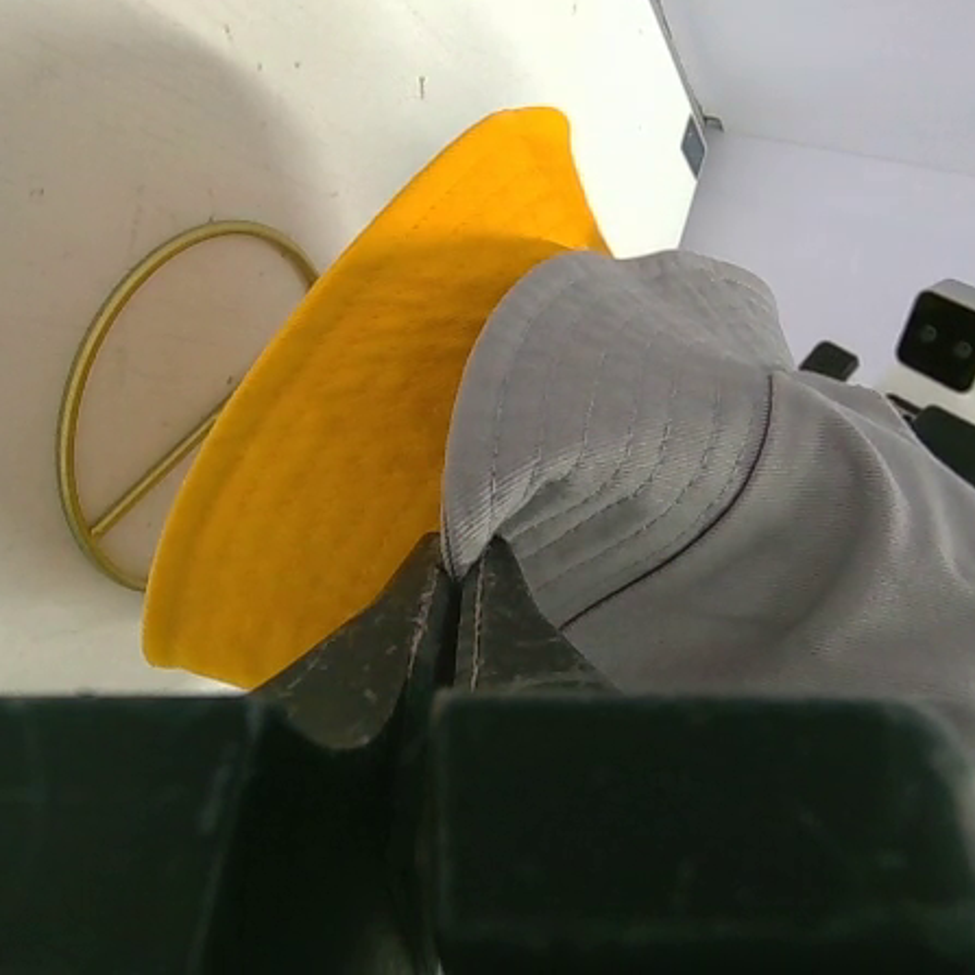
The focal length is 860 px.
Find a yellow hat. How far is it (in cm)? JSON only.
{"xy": [308, 496], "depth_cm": 19.0}
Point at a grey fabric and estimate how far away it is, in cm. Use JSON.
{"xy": [729, 522], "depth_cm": 17.3}
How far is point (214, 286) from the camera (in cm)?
30.8
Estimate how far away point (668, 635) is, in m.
0.176
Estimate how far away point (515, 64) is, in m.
0.464
